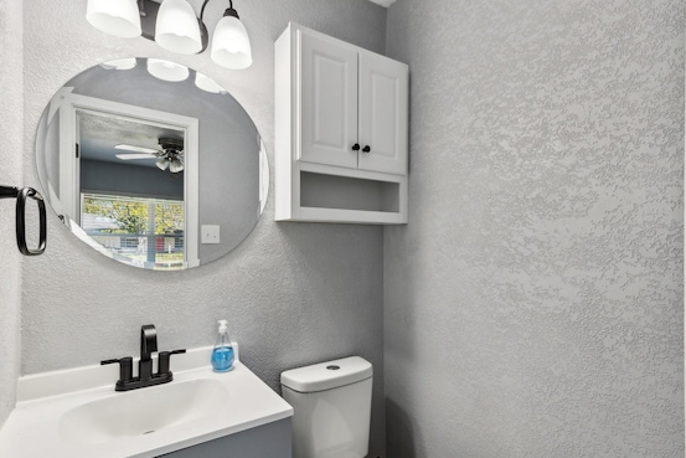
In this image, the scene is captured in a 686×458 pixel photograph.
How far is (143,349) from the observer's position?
1.09 meters

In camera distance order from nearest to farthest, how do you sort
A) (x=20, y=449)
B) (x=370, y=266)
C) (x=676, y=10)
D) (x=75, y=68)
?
(x=20, y=449) → (x=676, y=10) → (x=75, y=68) → (x=370, y=266)

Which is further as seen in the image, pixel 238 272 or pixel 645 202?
pixel 238 272

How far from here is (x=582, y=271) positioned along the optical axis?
1.06 metres

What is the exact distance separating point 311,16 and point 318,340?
141 centimetres

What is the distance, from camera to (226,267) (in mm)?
1324

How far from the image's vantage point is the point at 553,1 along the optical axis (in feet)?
3.74

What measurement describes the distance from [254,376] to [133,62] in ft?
3.73

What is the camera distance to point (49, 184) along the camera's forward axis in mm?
1045

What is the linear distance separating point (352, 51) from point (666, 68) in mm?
973

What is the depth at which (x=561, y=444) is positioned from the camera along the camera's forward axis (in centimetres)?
109

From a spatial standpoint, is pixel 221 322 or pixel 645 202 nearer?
pixel 645 202

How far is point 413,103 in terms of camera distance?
1.61m

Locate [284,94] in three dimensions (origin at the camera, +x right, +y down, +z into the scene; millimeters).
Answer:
(-227, -513, 1366)

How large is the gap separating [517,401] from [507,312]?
0.96ft

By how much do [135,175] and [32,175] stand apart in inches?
10.8

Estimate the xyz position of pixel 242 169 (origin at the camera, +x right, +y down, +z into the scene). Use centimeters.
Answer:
(-39, -23, 136)

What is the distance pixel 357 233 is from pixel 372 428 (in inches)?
36.4

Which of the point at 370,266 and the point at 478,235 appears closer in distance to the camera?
the point at 478,235

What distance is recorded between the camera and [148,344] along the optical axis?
108 centimetres

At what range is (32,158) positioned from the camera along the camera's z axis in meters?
1.03

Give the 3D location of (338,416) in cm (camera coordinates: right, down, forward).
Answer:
(-2, 72, 136)

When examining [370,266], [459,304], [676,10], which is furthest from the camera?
[370,266]
